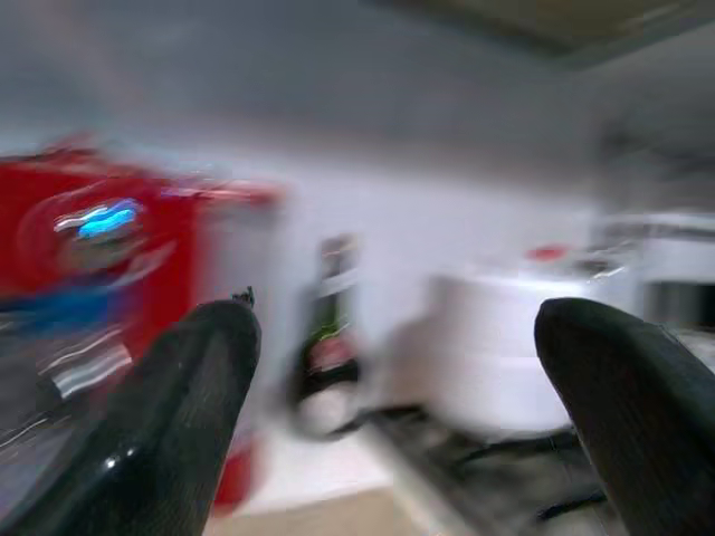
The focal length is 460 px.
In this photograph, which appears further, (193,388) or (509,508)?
(509,508)

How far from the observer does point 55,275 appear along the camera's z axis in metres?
0.310

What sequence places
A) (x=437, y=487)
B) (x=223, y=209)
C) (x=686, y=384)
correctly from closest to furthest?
1. (x=686, y=384)
2. (x=223, y=209)
3. (x=437, y=487)

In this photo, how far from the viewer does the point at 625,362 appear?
0.071m

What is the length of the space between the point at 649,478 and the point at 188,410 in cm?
6.7

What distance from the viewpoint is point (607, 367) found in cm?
7.6

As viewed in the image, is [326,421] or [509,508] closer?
[509,508]

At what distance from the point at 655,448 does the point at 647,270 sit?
906 millimetres

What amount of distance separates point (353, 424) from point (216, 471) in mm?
498

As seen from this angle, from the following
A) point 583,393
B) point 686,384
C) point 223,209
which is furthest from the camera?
point 223,209

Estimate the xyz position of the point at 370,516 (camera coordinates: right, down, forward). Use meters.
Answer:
(0.005, 0.217, 0.395)

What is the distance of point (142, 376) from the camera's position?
0.063 metres

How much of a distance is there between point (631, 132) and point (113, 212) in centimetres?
90.0

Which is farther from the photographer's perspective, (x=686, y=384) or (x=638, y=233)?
(x=638, y=233)

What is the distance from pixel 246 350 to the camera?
0.090 m

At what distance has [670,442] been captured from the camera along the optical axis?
0.202 feet

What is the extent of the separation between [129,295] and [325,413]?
27.4cm

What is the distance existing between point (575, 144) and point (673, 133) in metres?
0.248

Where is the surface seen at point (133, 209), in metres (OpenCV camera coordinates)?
(-0.166, -0.042, 0.322)

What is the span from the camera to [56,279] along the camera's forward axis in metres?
0.310

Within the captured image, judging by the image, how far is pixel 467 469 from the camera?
472 mm

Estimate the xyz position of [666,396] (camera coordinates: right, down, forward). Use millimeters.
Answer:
(42, 18, 62)

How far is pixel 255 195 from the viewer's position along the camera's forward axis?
0.364 meters
